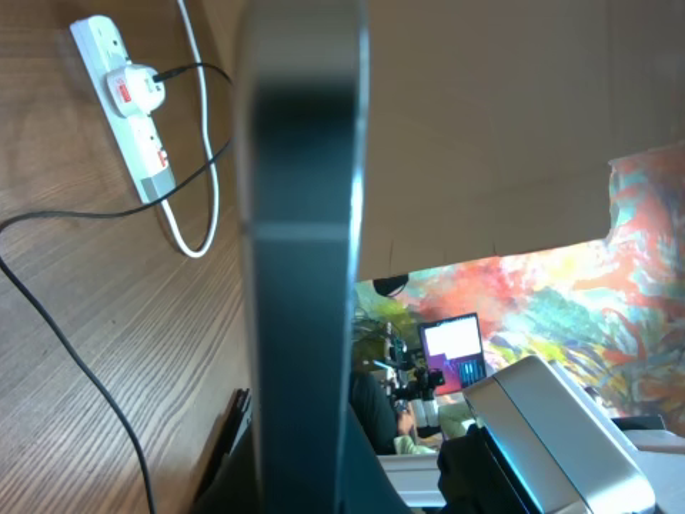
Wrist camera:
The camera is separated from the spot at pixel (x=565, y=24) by 82.9 cm.
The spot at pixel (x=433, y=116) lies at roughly 87.7 cm from the camera.
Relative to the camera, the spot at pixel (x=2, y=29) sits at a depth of 37.2 cm.
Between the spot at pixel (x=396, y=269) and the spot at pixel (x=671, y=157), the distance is 208.3 cm.
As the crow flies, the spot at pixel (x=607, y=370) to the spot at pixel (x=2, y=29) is 314.5 cm.
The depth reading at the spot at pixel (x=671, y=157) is 237.3 cm.
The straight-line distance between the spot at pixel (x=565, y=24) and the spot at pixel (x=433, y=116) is 26.4 cm.
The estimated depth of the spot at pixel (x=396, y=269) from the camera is 100.7 cm.
